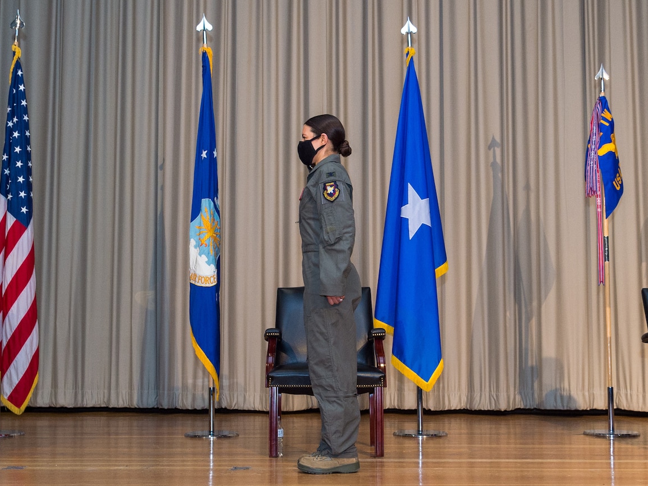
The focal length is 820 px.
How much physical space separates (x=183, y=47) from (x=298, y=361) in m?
3.41

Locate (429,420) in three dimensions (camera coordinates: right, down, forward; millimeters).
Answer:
(778, 1306, 5996)

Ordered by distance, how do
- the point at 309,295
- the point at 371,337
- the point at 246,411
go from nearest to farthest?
the point at 309,295 → the point at 371,337 → the point at 246,411

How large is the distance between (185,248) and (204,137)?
1389 mm

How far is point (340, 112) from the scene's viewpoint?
6.63 meters

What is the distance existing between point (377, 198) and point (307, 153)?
2906 millimetres

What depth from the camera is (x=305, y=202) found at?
366 cm

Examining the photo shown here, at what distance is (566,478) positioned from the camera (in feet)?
10.8

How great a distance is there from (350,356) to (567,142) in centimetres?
372

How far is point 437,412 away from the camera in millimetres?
6304

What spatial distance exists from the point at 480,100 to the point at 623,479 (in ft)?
13.0

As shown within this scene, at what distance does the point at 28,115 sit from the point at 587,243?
15.0ft

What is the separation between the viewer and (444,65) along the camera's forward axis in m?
6.64

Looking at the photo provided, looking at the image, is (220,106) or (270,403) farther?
(220,106)

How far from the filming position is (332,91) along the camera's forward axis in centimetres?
665

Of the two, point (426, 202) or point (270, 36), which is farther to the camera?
point (270, 36)

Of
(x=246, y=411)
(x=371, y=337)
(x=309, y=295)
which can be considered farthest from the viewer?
(x=246, y=411)

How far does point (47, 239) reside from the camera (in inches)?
259

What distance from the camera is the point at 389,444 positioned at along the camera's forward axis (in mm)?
4535

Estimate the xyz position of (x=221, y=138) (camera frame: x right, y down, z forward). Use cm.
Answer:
(-83, -84, 661)

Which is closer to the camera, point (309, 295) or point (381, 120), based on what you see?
point (309, 295)

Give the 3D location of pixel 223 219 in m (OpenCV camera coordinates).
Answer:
(-0.81, -0.19, 6.57)

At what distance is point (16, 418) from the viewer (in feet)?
20.0
